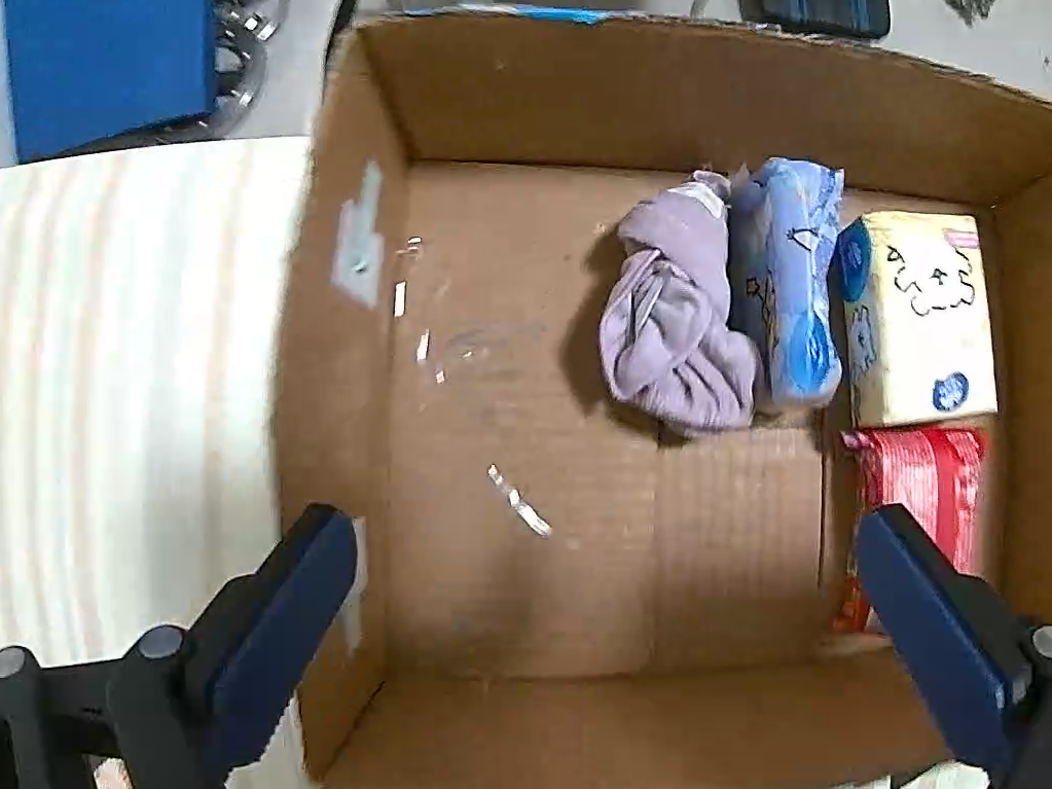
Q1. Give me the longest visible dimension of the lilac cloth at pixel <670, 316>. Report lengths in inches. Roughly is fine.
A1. ~4 in

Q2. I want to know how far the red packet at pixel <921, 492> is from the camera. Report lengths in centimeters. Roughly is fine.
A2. ~25 cm

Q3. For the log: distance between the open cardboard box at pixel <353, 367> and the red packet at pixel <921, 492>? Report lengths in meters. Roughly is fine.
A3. ~0.24 m

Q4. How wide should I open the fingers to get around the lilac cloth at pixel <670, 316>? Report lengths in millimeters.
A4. ~53 mm

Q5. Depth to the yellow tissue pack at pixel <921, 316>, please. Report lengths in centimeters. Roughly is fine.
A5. ~25 cm

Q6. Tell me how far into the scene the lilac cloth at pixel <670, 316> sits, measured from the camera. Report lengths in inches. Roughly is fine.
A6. ~10 in

